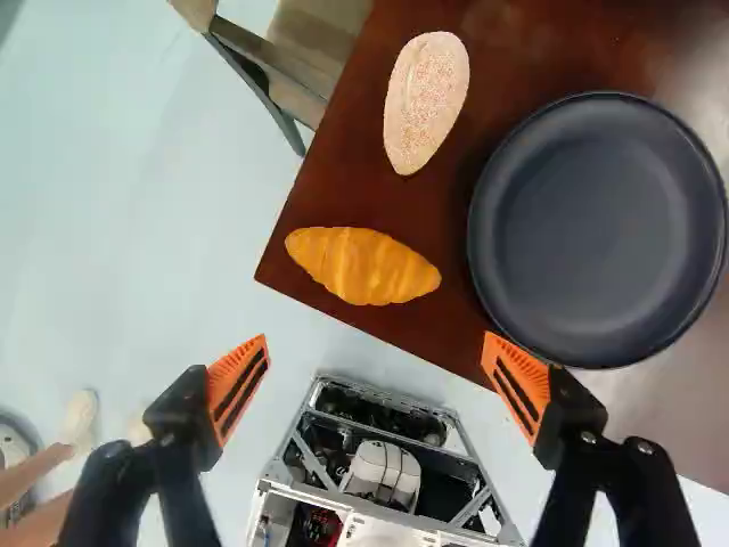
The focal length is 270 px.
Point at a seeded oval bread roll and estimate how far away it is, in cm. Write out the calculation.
Location: (427, 101)
Opposite edges: (387, 96), (460, 110)
Size in the image = √((460 − 387)² + (110 − 96)²) = 74 px
Actual size ≈ 5.8 cm
Distance = focal length × actual size ÷ size in the image = 270 × 5.8 ÷ 74 = 21.2 cm
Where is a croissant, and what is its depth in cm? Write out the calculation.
Location: (362, 266)
Opposite edges: (301, 266), (435, 266)
Size in the image = 435 − 301 = 134 px
Actual size ≈ 12.1 cm
Distance = focal length × actual size ÷ size in the image = 270 × 12.1 ÷ 134 = 24.4 cm
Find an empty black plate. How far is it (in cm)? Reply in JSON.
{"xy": [598, 228], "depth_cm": 25.9}
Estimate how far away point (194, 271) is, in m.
1.055
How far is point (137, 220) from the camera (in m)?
1.041
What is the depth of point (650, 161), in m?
0.251
